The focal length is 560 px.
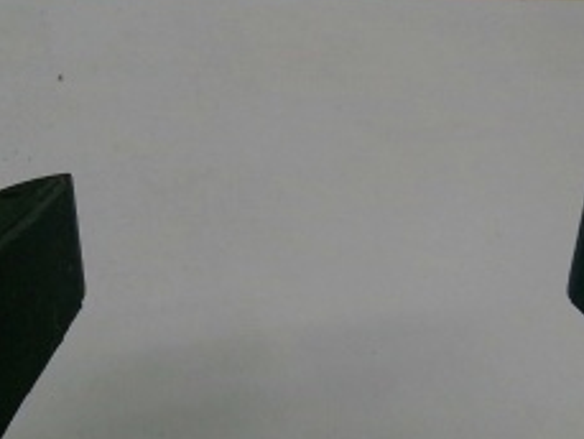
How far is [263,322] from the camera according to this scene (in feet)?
0.670

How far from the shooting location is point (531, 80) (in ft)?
1.150

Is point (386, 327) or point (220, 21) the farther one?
point (220, 21)

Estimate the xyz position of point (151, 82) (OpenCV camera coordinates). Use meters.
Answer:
(-0.073, -0.072, 0.287)

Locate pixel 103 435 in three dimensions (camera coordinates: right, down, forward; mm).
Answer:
(-57, 65, 170)

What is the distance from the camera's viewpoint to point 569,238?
0.853 feet

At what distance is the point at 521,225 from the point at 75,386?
0.659 ft

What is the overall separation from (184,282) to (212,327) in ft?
0.072

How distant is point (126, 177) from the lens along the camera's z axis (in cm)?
24.0

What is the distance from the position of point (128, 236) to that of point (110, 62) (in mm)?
121

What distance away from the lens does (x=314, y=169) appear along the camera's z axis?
10.35 inches

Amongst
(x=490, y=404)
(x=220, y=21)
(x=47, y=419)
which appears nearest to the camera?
(x=47, y=419)

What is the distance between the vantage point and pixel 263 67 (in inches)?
12.31

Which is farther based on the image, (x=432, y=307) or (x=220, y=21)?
(x=220, y=21)

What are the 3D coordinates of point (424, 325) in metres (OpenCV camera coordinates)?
(0.051, 0.041, 0.215)

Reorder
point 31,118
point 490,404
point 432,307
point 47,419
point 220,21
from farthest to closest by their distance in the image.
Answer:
point 220,21 → point 31,118 → point 432,307 → point 490,404 → point 47,419

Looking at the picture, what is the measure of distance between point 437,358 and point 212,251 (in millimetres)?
95

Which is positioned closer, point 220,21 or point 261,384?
point 261,384

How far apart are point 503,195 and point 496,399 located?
0.110 meters

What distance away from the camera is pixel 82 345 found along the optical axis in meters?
0.187

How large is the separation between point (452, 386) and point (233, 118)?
0.161 metres

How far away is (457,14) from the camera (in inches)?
15.71

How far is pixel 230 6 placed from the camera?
0.352 m
